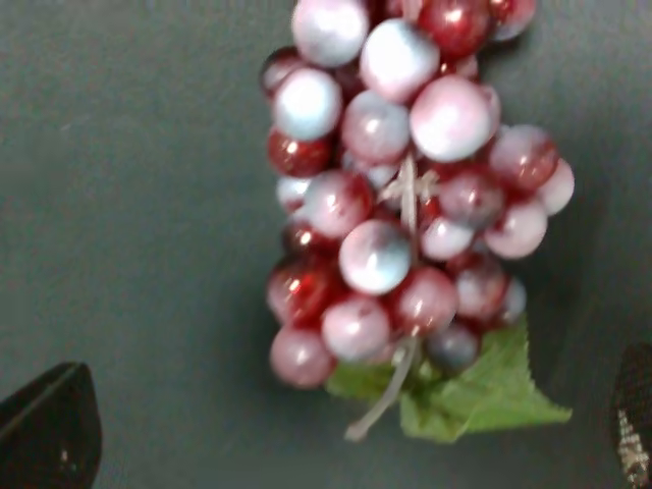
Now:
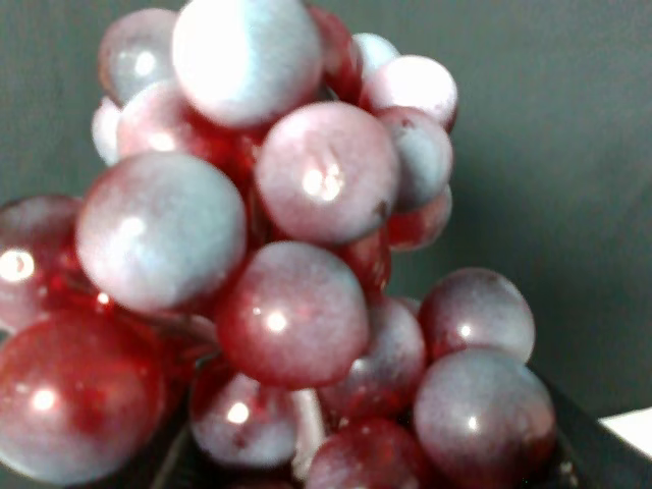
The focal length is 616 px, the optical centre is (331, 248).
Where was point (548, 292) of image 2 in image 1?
out of view
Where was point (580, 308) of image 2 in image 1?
out of view
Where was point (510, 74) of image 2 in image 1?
out of view
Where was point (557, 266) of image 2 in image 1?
out of view
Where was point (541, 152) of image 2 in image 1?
out of view
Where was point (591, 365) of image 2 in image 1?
out of view
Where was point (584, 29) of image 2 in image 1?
out of view
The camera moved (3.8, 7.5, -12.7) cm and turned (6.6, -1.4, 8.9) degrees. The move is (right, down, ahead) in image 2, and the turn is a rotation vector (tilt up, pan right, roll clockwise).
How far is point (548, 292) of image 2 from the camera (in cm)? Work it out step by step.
Match in image 1: out of view, so can't triangulate
Estimated depth ≈ 37.5 cm
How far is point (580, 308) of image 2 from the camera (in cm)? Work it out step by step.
Match in image 1: out of view, so can't triangulate
Estimated depth ≈ 37.9 cm
